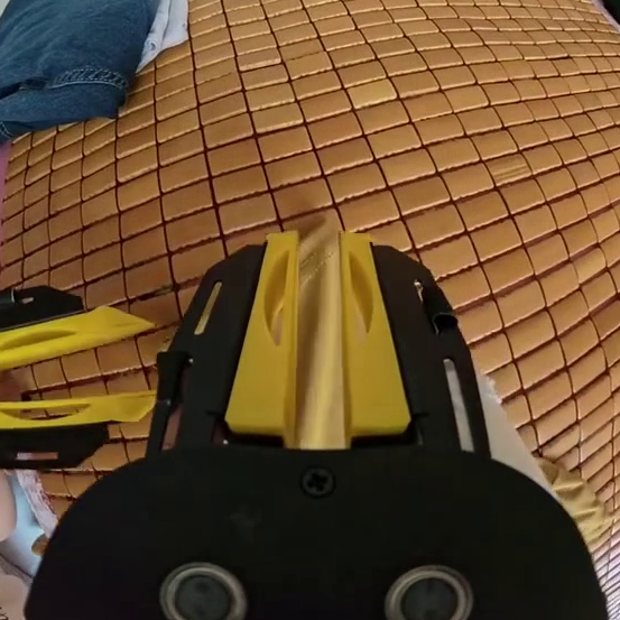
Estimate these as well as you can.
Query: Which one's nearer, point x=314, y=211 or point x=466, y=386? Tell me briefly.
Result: Between point x=314, y=211 and point x=466, y=386, the one that comes first in depth is point x=466, y=386.
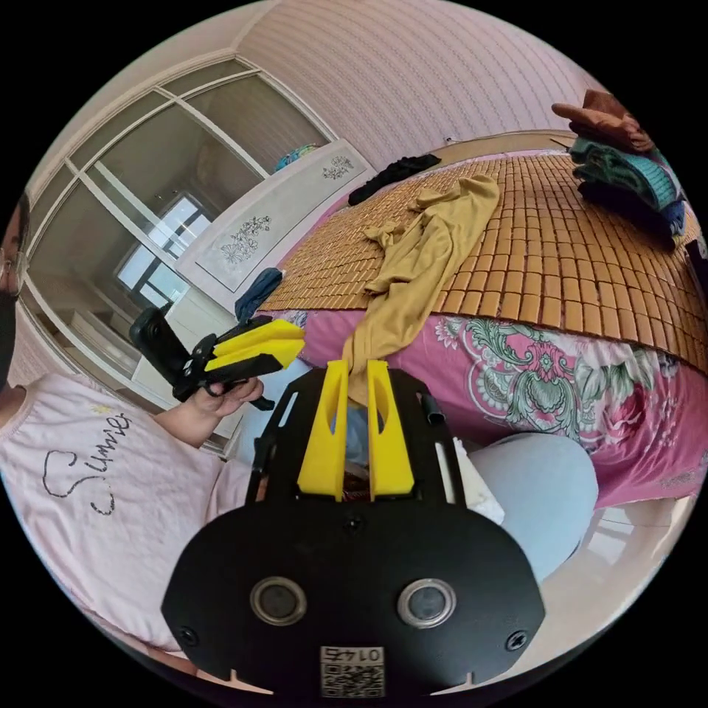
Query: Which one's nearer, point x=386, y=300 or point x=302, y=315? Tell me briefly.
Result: Between point x=386, y=300 and point x=302, y=315, the one that comes first in depth is point x=386, y=300.
